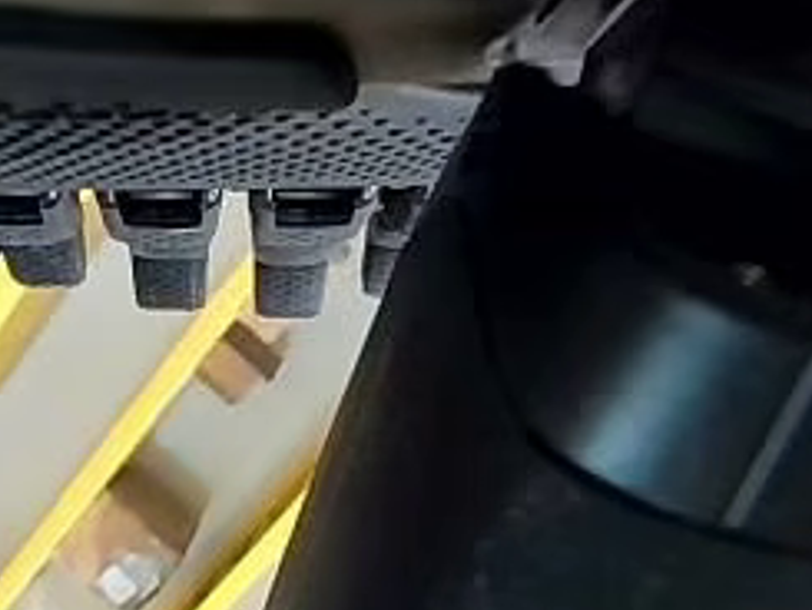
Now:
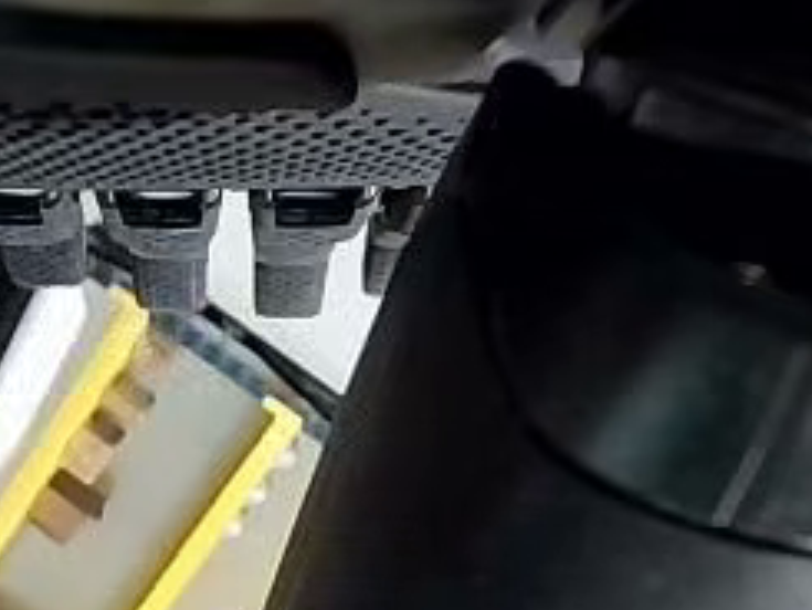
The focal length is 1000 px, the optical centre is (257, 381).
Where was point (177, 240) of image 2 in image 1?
on the gripper
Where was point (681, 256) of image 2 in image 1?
on the gripper
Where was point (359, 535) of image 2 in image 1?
on the gripper
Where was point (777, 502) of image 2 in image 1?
on the gripper
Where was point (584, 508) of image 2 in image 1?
on the gripper
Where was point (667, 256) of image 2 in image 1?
on the gripper
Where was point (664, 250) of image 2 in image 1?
on the gripper
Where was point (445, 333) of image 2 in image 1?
on the gripper
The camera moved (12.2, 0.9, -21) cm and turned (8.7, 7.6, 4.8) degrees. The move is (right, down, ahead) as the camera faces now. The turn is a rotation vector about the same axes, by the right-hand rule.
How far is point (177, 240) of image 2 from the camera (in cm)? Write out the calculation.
Same point in image 1: it moves with the camera, so can't triangulate
Estimated depth ≈ 17.2 cm
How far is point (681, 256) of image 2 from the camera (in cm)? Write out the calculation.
Same point in image 1: it moves with the camera, so can't triangulate
Estimated depth ≈ 6.4 cm
